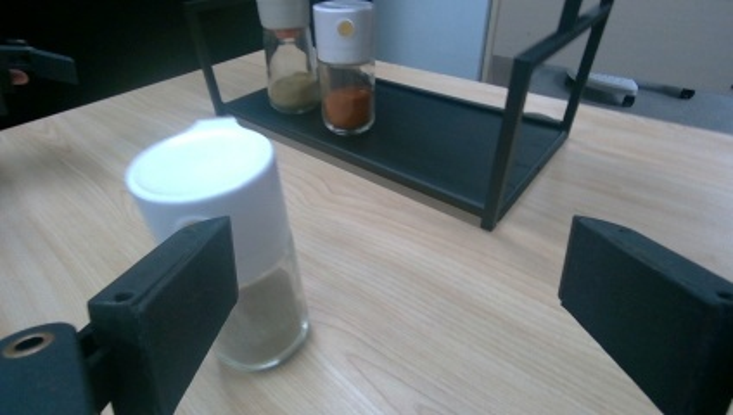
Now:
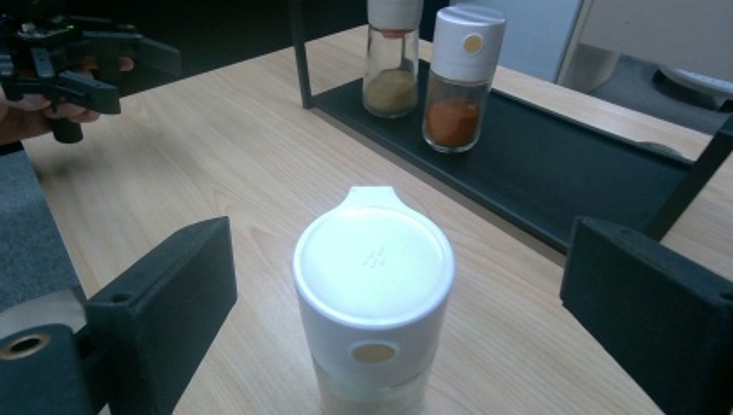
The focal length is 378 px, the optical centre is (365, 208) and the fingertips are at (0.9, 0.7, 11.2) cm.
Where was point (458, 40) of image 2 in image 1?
[333, 26]
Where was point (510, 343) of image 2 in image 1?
[397, 278]
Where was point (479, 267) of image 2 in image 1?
[372, 222]
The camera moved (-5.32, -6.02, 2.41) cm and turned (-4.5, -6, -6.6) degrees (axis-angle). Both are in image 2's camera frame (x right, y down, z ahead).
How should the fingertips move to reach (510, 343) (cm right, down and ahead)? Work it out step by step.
Same point in image 1: (397, 278)
Lens distortion: small
Corrected for the turn = (397, 278) rotated by (4.5, 6, 6.6) degrees = (430, 254)
Disparity in y = 254 - 343 = -89 px
Pixels from centre = 254 - 208 = 46 px
Depth = (focal length * move down - pixels from centre * move ahead) / disparity = (378 * (-6.02) - 46 * 2.41) / (-89) = (-2275.56 - 110.86) / (-89) = -2386.42 / (-89) = 26.8 cm
Right of the camera = (x - centre x) * depth / focal length = (510 - 365) * 26.8 / 378 = 10.3 cm
Down from the camera = (y - centre y) * depth / focal length = (343 - 208) * 26.8 / 378 = 9.6 cm
From the fingertips = (right, down, depth) - fingertips = (10.3, 9.6, 26.8) - (0.9, 0.7, 11.2) = (9.4, 8.9, 15.6) cm
Is that point where the fingertips would close? no
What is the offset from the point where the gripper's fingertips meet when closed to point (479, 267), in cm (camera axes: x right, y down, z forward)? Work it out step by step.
Same point in image 1: (372, 222)
Lens distortion: small
Corrected for the turn = (372, 222) rotated by (4.5, 6, 6.6) degrees = (412, 195)
Disparity in y = 195 - 267 = -72 px
Pixels from centre = 195 - 208 = -13 px
Depth = (focal length * move down - pixels from centre * move ahead) / disparity = (378 * (-6.02) - (-13) * 2.41) / (-72) = (-2275.56 - (-31.33)) / (-72) = -2244.23 / (-72) = 31.2 cm
Right of the camera = (x - centre x) * depth / focal length = (479 - 365) * 31.2 / 378 = 9.4 cm
Down from the camera = (y - centre y) * depth / focal length = (267 - 208) * 31.2 / 378 = 4.9 cm
From the fingertips = (right, down, depth) - fingertips = (9.4, 4.9, 31.2) - (0.9, 0.7, 11.2) = (8.5, 4.2, 20.0) cm
Is that point where the fingertips would close? no
